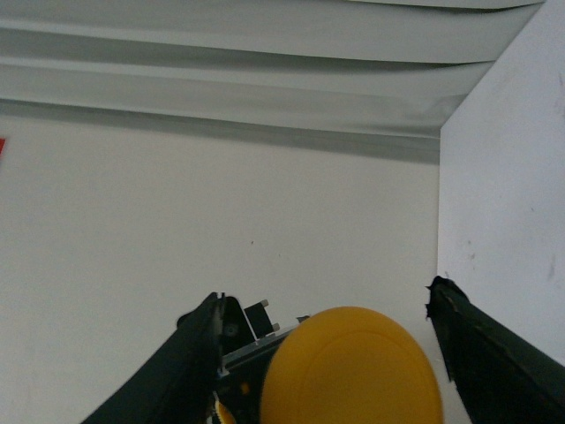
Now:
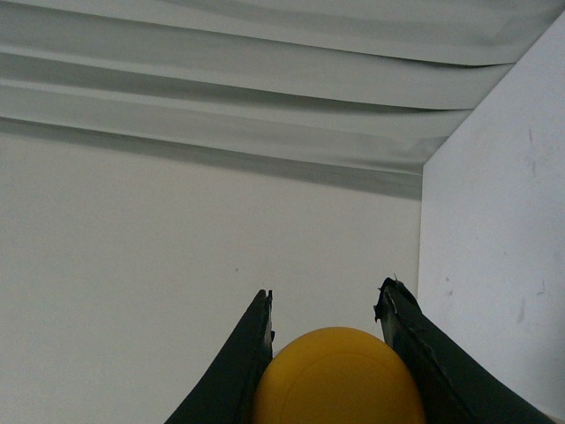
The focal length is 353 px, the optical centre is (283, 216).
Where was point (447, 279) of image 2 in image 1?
[468, 242]
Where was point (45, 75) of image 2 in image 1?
[47, 52]
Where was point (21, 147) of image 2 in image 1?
[31, 132]
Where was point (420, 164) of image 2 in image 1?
[438, 127]
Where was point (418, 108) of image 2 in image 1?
[434, 63]
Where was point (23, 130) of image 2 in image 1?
[31, 114]
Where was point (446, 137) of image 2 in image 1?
[464, 94]
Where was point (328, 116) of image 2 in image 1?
[339, 77]
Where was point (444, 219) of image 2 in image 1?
[464, 181]
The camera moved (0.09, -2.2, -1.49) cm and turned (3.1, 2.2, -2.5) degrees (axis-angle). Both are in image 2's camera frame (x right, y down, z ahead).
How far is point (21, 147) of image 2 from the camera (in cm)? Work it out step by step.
Same point in image 1: (31, 132)
Lens distortion: small
Without the rotation = (31, 132) rotated by (-3.1, -2.2, 2.5) degrees = (17, 139)
Parallax in y = 139 - 147 = -8 px, too small to triangulate
Depth ≈ 89.6 cm
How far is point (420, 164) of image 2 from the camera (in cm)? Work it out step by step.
Same point in image 1: (438, 127)
Lens distortion: small
Without the rotation = (438, 127) rotated by (-3.1, -2.2, 2.5) degrees = (424, 155)
Parallax in y = 155 - 164 = -9 px, too small to triangulate
Depth ≈ 83.6 cm
